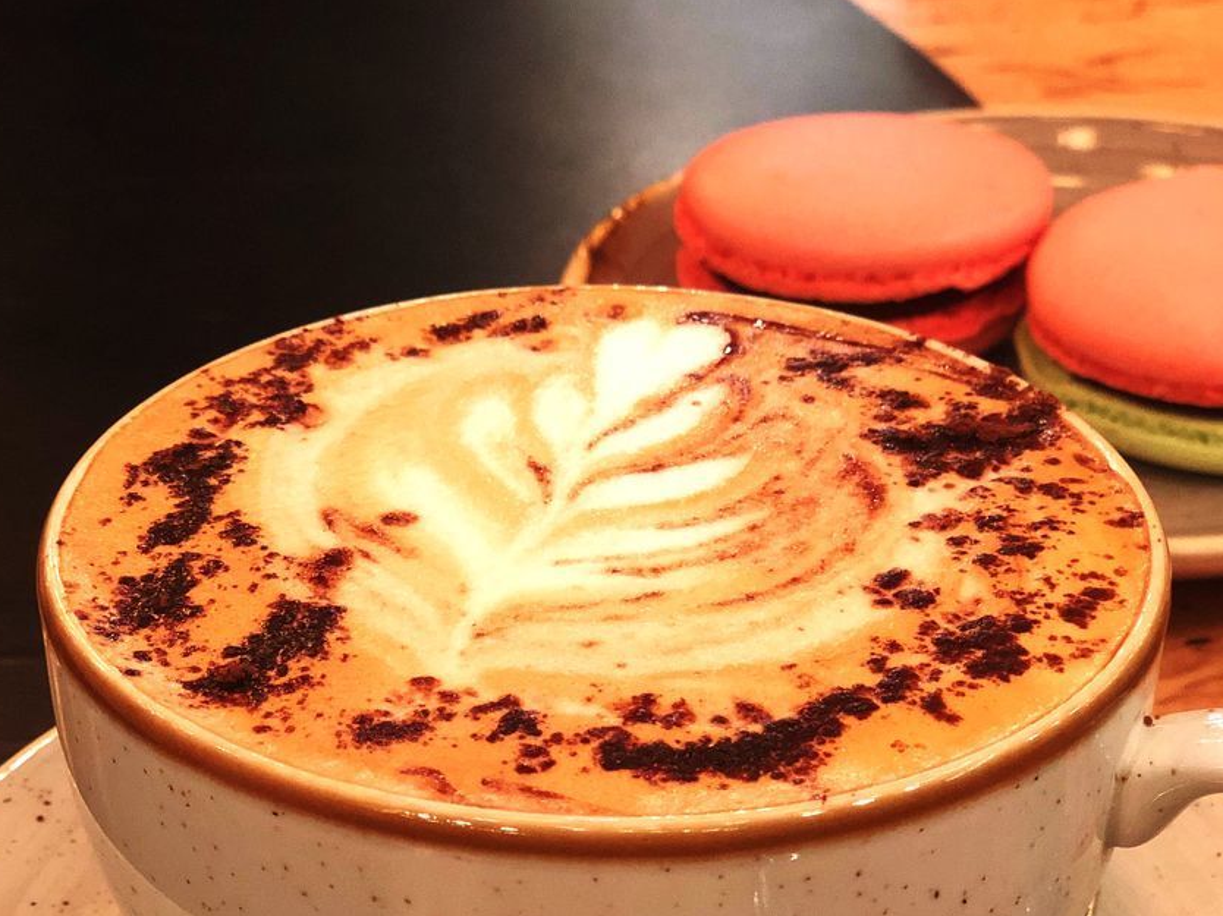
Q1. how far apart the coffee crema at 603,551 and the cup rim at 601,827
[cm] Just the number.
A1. 4.5

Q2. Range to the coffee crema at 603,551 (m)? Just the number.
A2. 0.254

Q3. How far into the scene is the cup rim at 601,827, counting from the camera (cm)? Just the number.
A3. 21.5

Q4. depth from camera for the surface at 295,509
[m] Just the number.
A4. 0.259

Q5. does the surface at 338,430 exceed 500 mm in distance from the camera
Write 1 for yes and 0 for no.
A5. 0

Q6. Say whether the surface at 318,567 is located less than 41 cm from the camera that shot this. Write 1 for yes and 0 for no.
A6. 1

